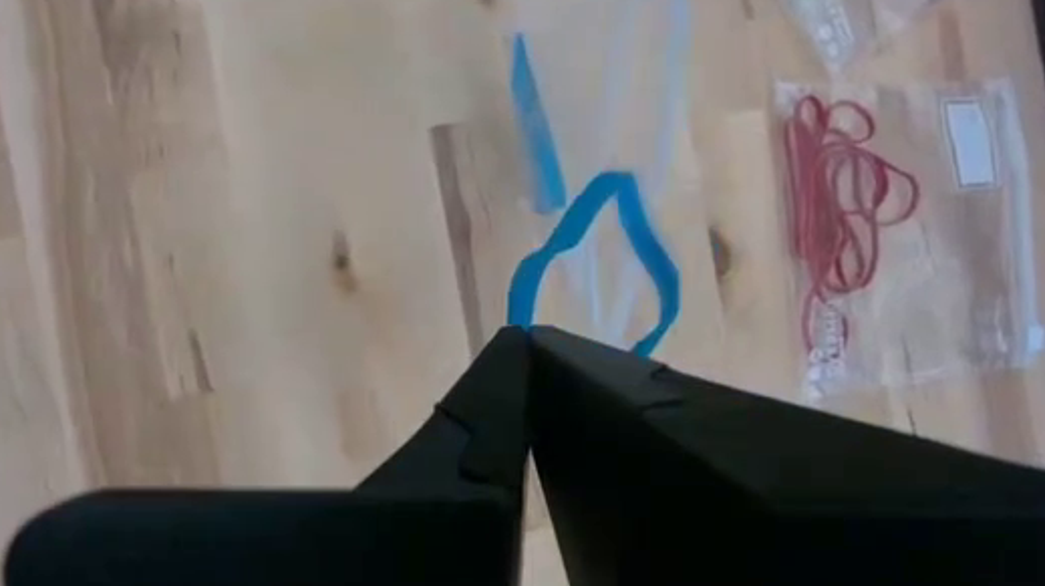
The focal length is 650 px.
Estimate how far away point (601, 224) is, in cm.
31.9
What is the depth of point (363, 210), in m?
0.30
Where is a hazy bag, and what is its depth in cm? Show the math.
Location: (907, 168)
Edges: (897, 88), (925, 379)
Span in the image = √((925 - 897)² + (379 - 88)²) = 292 px
Actual span ≈ 15.9 cm
Depth = focal length × actual span / span in the image = 650 × 15.9 / 292 = 35.4 cm
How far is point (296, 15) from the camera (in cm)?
29.4
